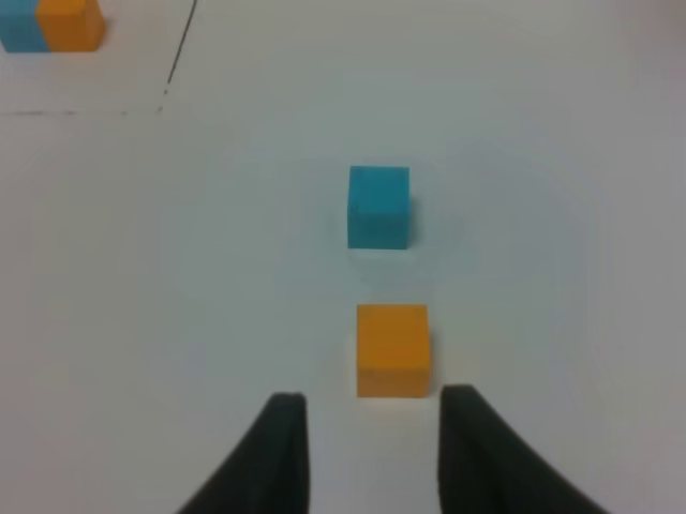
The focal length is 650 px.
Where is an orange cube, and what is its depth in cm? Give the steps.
Pixel: (392, 349)
Edges: (394, 304), (394, 397)
Size in pixels = 397 − 304 = 93 px
True size ≈ 5.3 cm
Distance from the camera = focal length × true size ÷ size in pixels = 650 × 5.3 ÷ 93 = 37.0 cm
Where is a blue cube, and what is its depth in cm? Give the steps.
Pixel: (378, 207)
Edges: (379, 166), (379, 248)
Size in pixels = 248 − 166 = 82 px
True size ≈ 5.5 cm
Distance from the camera = focal length × true size ÷ size in pixels = 650 × 5.5 ÷ 82 = 43.6 cm
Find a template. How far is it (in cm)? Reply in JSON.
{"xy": [48, 24], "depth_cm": 54.7}
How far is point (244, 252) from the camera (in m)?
0.438
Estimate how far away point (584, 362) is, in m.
0.392
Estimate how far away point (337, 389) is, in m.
0.379
